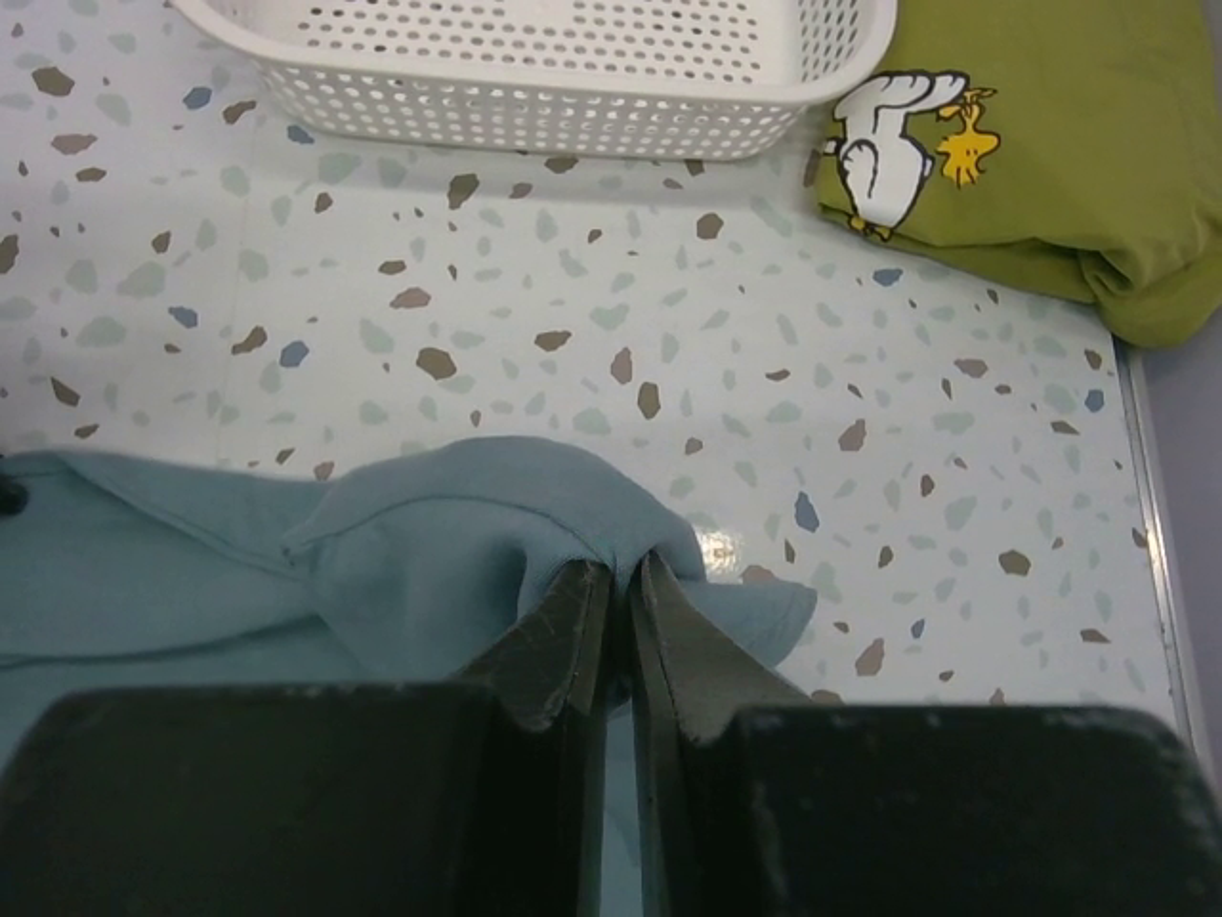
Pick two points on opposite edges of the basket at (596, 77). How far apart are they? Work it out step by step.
True size ~ 28.6 cm
Edge pixels: (266, 80), (862, 80)
Size in the image = 862 - 266 = 596 px
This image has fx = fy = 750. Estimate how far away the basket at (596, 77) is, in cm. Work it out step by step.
Distance from the camera = focal length * true size / size in the image = 750 * 28.6 / 596 = 36.0 cm
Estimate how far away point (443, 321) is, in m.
0.394
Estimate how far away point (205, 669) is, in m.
0.326
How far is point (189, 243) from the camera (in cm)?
38.3
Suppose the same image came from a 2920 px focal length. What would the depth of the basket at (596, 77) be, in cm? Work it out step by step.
Distance from the camera = focal length * true size / size in the image = 2920 * 28.6 / 596 = 140.1 cm
